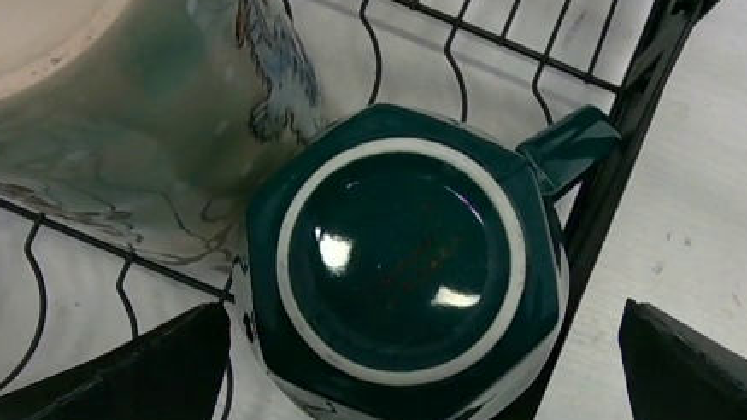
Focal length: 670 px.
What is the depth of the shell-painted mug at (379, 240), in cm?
12.8
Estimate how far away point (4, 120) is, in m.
0.097
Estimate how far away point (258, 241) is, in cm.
12.3
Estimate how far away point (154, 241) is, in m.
0.174
